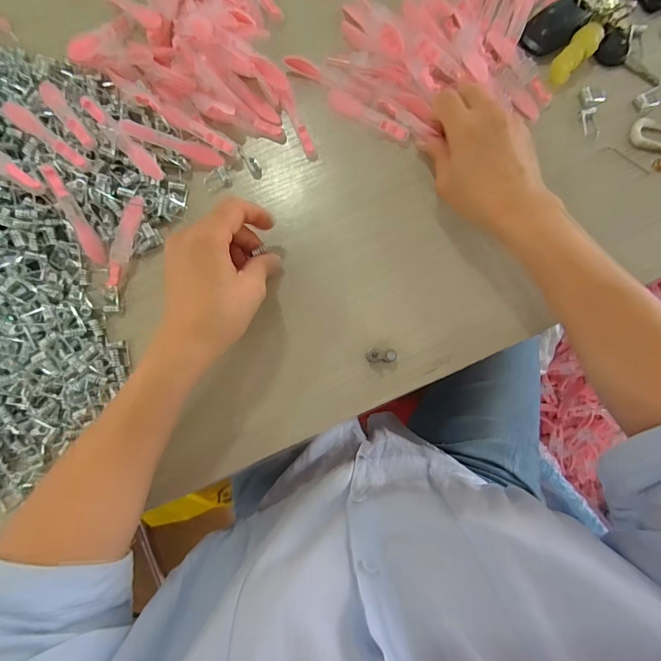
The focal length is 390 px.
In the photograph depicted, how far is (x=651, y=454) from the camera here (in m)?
0.238

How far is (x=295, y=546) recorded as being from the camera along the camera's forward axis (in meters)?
0.250

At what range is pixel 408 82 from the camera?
33.9 centimetres

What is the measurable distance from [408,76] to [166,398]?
32.4 centimetres

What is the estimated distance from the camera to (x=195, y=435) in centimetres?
32.7

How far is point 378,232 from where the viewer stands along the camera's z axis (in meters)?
0.339

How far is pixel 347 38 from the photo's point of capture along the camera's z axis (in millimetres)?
359

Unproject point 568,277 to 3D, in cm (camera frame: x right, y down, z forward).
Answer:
(16.4, -3.6, 25.8)

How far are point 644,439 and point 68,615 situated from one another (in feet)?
1.227

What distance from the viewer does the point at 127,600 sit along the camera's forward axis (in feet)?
0.918

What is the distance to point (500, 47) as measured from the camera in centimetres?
34.3

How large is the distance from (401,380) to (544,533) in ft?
0.483

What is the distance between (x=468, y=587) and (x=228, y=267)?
0.242 meters

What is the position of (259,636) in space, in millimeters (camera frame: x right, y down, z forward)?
(-35, 156, 195)

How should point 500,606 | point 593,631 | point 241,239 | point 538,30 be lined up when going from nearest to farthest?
1. point 593,631
2. point 500,606
3. point 241,239
4. point 538,30

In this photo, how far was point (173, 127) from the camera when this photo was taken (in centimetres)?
34.2

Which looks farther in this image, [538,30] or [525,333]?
[538,30]

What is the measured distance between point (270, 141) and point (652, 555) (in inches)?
16.06

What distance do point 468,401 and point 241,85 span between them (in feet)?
1.409

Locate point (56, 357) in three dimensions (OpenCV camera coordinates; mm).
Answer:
(-213, 23, 320)

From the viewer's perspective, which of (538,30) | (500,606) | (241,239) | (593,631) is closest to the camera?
(593,631)

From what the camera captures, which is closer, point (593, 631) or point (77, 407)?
point (593, 631)

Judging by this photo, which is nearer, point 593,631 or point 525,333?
point 593,631
